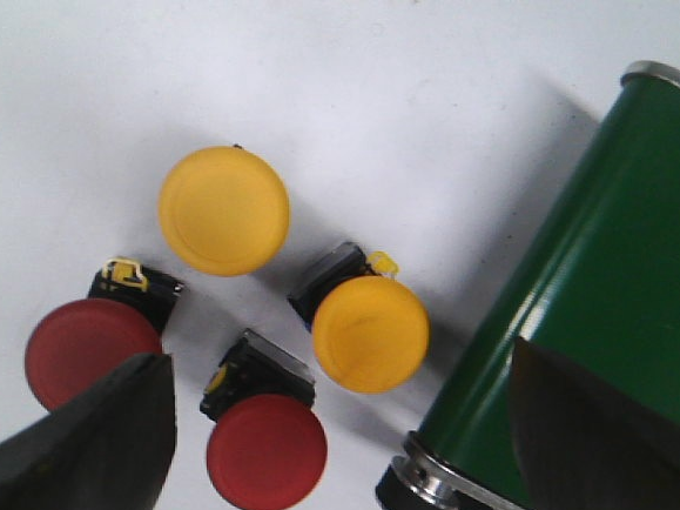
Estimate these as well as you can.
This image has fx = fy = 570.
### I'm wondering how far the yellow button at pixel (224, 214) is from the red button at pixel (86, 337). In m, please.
About 0.054 meters

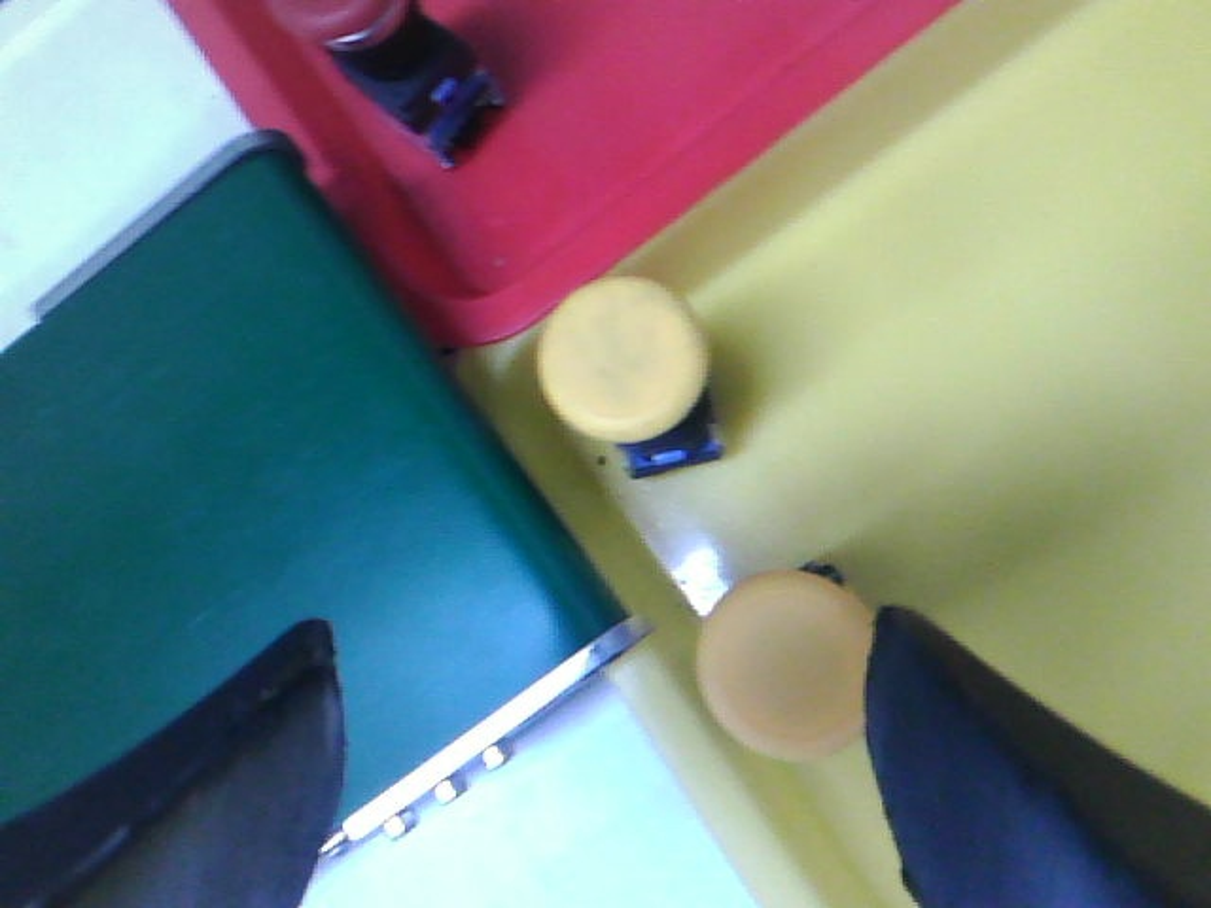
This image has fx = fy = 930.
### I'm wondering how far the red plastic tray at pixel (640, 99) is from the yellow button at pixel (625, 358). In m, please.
About 0.126 meters

